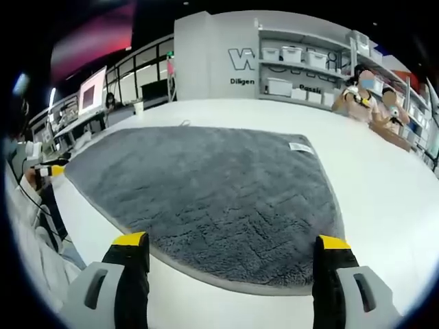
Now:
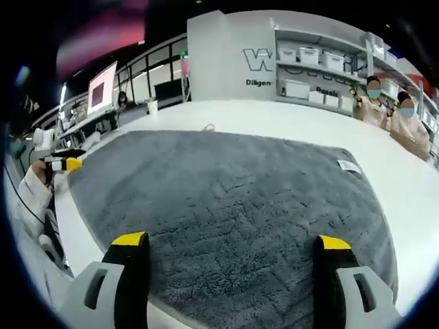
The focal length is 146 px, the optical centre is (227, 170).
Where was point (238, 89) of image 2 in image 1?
[222, 88]
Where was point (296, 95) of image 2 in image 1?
[279, 93]
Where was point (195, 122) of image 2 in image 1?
[174, 119]
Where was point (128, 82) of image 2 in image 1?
[116, 83]
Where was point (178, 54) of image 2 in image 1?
[164, 54]
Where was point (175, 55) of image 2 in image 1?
[162, 55]
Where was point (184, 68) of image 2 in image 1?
[170, 68]
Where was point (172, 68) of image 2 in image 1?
[159, 69]
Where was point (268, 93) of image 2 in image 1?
[251, 91]
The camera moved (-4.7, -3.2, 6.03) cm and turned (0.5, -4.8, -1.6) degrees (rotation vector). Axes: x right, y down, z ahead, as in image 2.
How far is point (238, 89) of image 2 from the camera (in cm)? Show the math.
Same point in image 1: (222, 88)
Lens distortion: too large to triangulate
Estimated depth ≈ 245.2 cm
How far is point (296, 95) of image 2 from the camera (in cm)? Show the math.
Same point in image 1: (279, 93)
Lens distortion: too large to triangulate
Estimated depth ≈ 183.5 cm
